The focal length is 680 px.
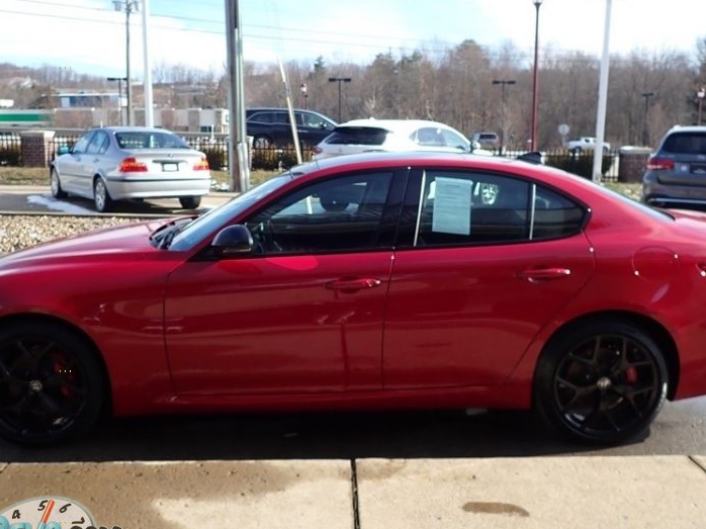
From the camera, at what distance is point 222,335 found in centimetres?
338

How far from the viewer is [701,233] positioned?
12.3ft

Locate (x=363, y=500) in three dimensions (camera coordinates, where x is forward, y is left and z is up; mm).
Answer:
(2915, -43, -984)

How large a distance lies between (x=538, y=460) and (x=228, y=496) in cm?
144

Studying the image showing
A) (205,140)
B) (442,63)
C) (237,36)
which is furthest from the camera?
(442,63)

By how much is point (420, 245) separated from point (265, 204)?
835 mm

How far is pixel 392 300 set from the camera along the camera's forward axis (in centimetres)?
337

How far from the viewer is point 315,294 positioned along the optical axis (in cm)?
335

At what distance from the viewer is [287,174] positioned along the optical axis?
3.87 meters

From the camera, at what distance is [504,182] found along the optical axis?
3.63m

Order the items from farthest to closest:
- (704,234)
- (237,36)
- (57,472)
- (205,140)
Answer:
(205,140) → (237,36) → (704,234) → (57,472)

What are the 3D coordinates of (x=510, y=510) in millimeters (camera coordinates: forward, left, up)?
(2874, -646, -1007)

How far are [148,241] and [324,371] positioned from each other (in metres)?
1.26

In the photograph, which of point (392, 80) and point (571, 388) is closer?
point (571, 388)

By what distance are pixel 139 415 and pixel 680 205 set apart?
10149 millimetres

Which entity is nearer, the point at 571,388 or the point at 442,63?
the point at 571,388

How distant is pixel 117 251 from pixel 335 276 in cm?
119

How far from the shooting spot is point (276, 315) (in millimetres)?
3362

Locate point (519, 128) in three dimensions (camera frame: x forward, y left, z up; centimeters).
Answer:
(4578, -1121, 916)

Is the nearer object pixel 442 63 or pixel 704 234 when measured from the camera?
pixel 704 234

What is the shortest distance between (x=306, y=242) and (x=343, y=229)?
0.20 metres

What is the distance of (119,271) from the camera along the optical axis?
3.41 metres

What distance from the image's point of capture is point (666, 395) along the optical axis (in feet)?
11.9
